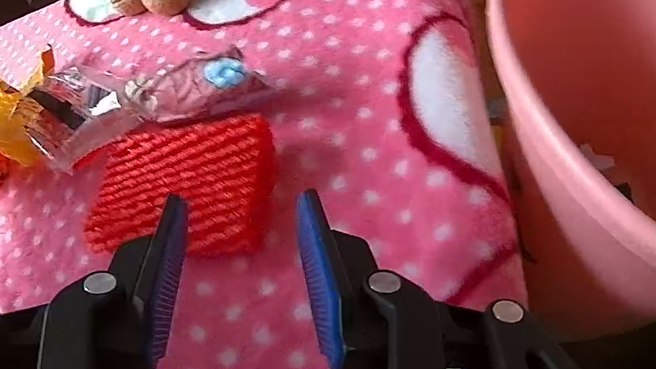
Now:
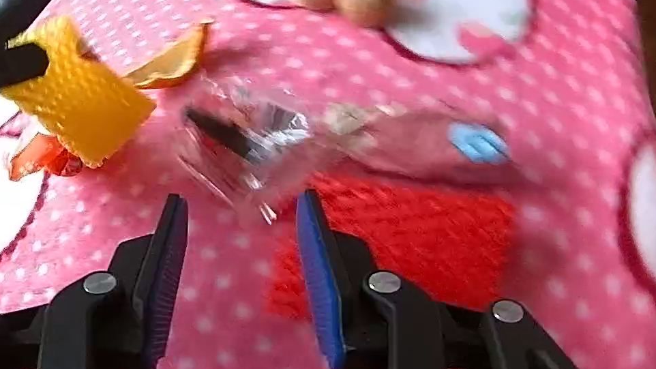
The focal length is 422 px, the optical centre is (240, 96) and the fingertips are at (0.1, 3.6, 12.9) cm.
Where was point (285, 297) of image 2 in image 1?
[93, 235]
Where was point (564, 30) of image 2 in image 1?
out of view
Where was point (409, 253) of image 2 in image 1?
[178, 179]
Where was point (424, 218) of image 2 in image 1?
[187, 148]
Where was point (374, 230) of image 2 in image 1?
[152, 167]
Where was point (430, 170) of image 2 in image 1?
[197, 109]
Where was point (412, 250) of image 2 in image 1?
[180, 176]
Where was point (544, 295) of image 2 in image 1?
[327, 193]
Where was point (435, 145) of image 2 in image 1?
[195, 86]
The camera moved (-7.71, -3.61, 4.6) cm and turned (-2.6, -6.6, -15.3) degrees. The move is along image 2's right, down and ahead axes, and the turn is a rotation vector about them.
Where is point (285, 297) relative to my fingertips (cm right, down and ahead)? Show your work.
Match in image 1: (93, 235)
Lens distortion: too large to triangulate
Estimated depth ≈ 14.5 cm
Right of the camera ≈ 1.7 cm
Down from the camera ≈ 7.6 cm
From the fingertips = (right, down, depth) − fingertips = (1.7, 7.6, 14.5) − (0.1, 3.6, 12.9) = (1.6, 4.0, 1.6) cm
Between the fingers? no
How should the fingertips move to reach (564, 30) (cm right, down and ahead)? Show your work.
Match in image 1: out of view, so can't triangulate
Estimated depth ≈ 20.0 cm
Right of the camera ≈ 20.0 cm
Down from the camera ≈ -4.1 cm
From the fingertips = (right, down, depth) − fingertips = (20.0, -4.1, 20.0) − (0.1, 3.6, 12.9) = (19.9, -7.7, 7.1) cm
Between the fingers? no
